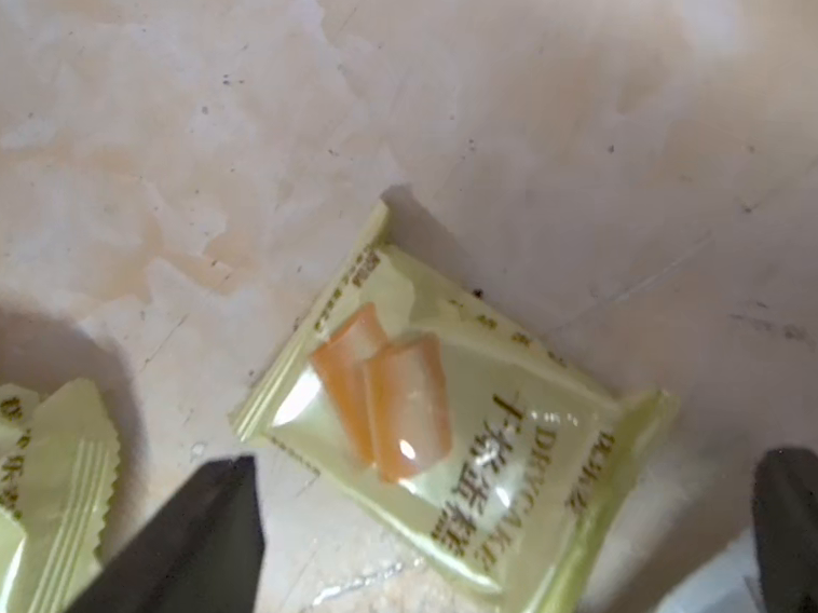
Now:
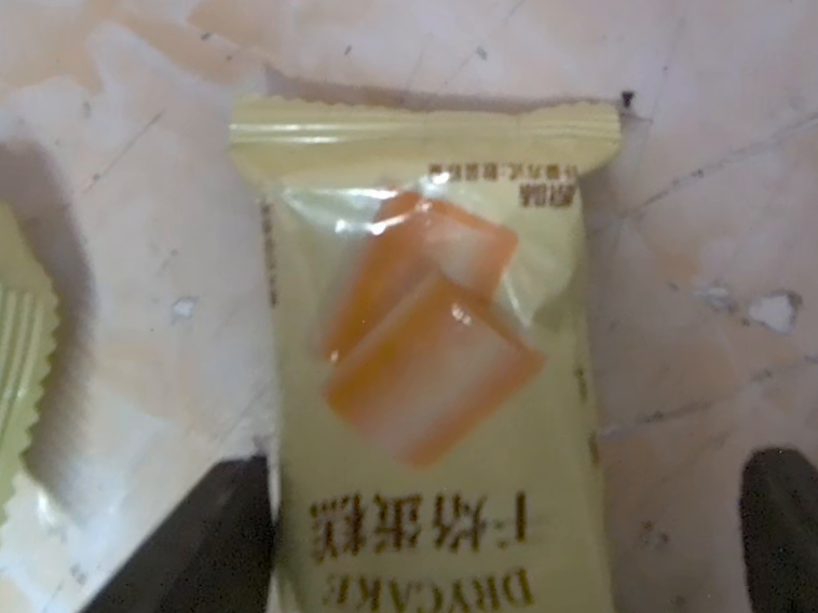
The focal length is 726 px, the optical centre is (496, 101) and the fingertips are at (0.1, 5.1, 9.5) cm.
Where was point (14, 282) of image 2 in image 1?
[92, 435]
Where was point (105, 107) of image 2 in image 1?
[153, 313]
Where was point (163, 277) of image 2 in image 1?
[186, 428]
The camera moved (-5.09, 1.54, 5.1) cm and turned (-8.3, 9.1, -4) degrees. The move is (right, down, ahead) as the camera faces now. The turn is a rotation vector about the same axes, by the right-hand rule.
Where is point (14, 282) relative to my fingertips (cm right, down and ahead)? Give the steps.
Same point in image 1: (92, 435)
Lens distortion: small
Corrected for the turn = (92, 435) rotated by (8.3, -9.1, 4) degrees = (-68, 309)
Shift in x = -68 - 14 = -82 px
Pixels from centre = -68 - 496 = -564 px
Depth = (focal length * move right - pixels from centre * move ahead) / shift = (726 * (-5.09) - (-564) * 5.1) / (-82) = (-3695.34 - (-2876.4)) / (-82) = -818.94 / (-82) = 10.0 cm
Right of the camera: about -6.7 cm
Down from the camera: about 2.3 cm
Offset = (right, down, depth) - fingertips = (-6.7, 2.3, 10.0) - (0.1, 5.1, 9.5) = (-6.8, -2.8, 0.5) cm
Would closing now pinch that exact spot? no
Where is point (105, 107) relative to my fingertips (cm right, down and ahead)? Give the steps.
Same point in image 1: (153, 313)
Lens distortion: small
Corrected for the turn = (153, 313) rotated by (8.3, -9.1, 4) degrees = (1, 187)
Shift in x = 1 - 105 = -104 px
Pixels from centre = 1 - 496 = -495 px
Depth = (focal length * move right - pixels from centre * move ahead) / shift = (726 * (-5.09) - (-495) * 5.1) / (-104) = (-3695.34 - (-2524.5)) / (-104) = -1170.84 / (-104) = 11.3 cm
Right of the camera = (x - centre x) * depth / focal length = (105 - 496) * 11.3 / 726 = -6.1 cm
Down from the camera = (y - centre y) * depth / focal length = (107 - 101) * 11.3 / 726 = 0.1 cm
Offset = (right, down, depth) - fingertips = (-6.1, 0.1, 11.3) - (0.1, 5.1, 9.5) = (-6.2, -5.0, 1.8) cm
Would closing now pinch that exact spot? no
